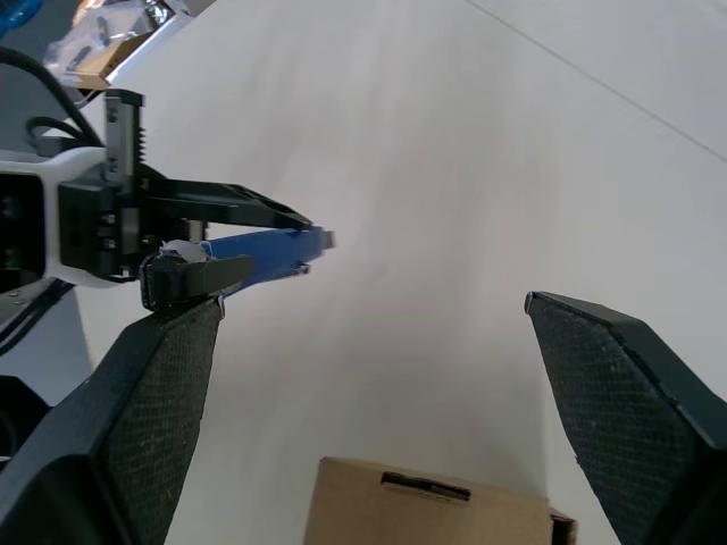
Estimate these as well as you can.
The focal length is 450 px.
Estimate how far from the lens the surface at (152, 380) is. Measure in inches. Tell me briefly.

Along the camera's viewing axis, the surface at (152, 380) is 2.6 inches out.

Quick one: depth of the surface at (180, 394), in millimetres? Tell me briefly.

The camera is separated from the surface at (180, 394) by 76 millimetres.

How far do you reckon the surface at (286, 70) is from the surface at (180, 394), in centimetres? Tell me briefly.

Taking depth into account, the surface at (286, 70) and the surface at (180, 394) are 36.3 centimetres apart.

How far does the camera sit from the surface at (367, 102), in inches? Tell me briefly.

From the viewpoint of this photo, the surface at (367, 102) is 13.1 inches away.

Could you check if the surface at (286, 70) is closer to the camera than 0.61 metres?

yes

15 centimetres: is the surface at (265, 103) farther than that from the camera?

yes

